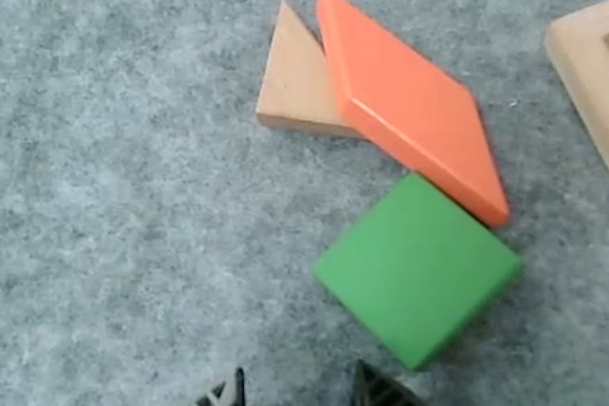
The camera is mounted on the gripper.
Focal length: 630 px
Input: Estimate the green square's real width, not how big it looks in the image. [centimeters] Digits only.
Output: 3.4
Input: From the camera, how far is the green square (centimeters)? Digits only.
Output: 13.9
